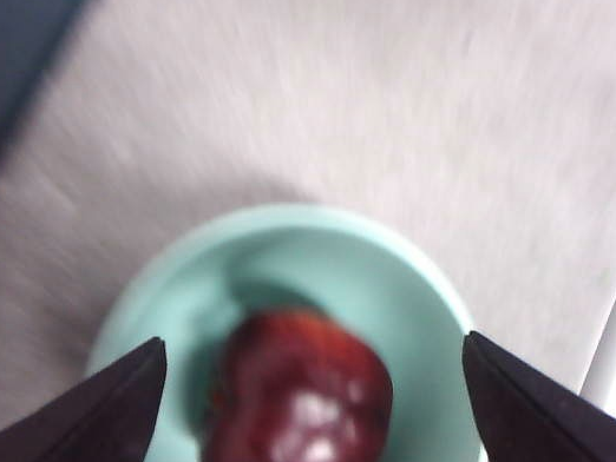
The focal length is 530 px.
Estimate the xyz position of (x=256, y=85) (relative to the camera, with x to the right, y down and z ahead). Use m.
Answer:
(-0.021, -0.061, 0.222)

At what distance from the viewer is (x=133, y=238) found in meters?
0.211

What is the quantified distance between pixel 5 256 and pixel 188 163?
76 mm

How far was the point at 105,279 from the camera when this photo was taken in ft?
0.686

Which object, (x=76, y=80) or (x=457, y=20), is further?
(x=457, y=20)

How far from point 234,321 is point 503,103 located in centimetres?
14.9

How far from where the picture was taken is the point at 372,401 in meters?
0.174

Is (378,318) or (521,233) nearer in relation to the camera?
(378,318)

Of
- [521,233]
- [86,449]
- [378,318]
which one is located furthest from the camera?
[521,233]

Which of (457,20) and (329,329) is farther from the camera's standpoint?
(457,20)

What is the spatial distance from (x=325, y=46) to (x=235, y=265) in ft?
0.333

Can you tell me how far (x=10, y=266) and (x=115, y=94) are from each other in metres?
0.077

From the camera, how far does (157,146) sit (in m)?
0.215

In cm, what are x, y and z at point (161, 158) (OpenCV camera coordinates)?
(-5.9, -2.9, 21.5)

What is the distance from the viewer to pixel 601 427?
8.1 cm

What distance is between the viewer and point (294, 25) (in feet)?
0.742

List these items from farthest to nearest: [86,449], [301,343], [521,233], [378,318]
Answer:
[521,233], [378,318], [301,343], [86,449]

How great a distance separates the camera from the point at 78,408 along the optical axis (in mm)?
91

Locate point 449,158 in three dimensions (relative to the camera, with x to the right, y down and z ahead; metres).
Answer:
(0.061, -0.031, 0.230)

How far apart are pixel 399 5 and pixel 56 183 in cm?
16.1

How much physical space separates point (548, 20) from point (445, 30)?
0.049 m

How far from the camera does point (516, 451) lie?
97 millimetres

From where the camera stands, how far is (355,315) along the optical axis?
0.699ft
